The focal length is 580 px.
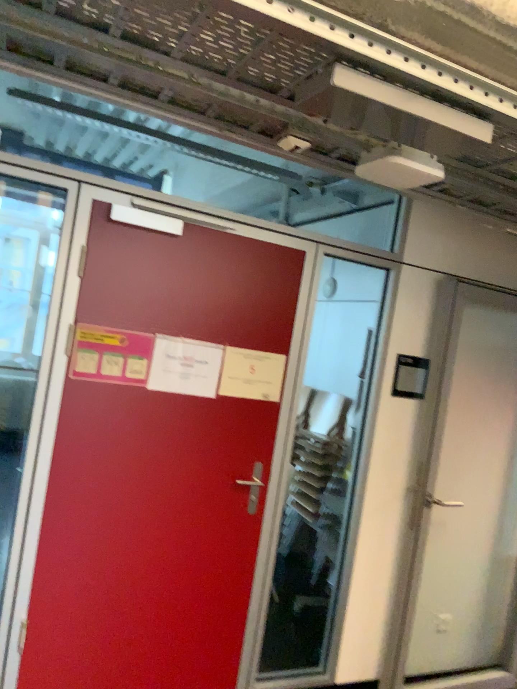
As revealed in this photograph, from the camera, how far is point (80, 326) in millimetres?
2189

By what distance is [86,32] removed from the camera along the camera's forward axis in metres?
1.36

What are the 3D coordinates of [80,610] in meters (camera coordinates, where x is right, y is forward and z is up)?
(-0.69, 2.24, -1.07)

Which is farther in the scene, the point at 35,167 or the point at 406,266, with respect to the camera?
the point at 406,266

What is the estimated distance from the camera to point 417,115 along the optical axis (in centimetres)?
136

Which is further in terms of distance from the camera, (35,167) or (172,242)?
(172,242)

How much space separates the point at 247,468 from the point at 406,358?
948 millimetres

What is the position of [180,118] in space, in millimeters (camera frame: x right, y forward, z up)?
(-240, 1789, 680)

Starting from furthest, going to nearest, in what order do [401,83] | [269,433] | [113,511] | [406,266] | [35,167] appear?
[406,266]
[269,433]
[113,511]
[35,167]
[401,83]

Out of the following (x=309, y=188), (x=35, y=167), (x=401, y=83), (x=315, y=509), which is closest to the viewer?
(x=401, y=83)

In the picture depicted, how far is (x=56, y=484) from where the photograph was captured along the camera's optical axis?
2182 millimetres

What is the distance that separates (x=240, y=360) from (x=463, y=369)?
1263mm

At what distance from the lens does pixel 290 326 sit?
2551mm

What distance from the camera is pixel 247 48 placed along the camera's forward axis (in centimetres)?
130

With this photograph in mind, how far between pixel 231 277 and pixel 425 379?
3.59 ft

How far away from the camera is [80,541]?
223cm

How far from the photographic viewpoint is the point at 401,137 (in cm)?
148

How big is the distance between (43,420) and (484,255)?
7.38ft

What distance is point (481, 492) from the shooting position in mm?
3064

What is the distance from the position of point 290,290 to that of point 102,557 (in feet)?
4.41

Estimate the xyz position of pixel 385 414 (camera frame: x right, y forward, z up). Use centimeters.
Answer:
(62, 279, -38)

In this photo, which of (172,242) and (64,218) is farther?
(172,242)

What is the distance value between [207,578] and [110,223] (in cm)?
153
